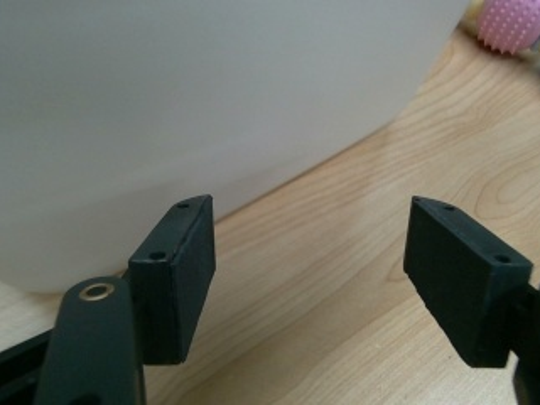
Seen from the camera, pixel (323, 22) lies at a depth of 11.9 cm.
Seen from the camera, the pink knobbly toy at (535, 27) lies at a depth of 28.0 cm.
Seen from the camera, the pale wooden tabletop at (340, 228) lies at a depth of 19.5 cm.
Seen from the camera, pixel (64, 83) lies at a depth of 8.3 cm.
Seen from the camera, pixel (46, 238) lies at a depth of 12.0 cm.
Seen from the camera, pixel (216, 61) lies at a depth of 8.4 cm.
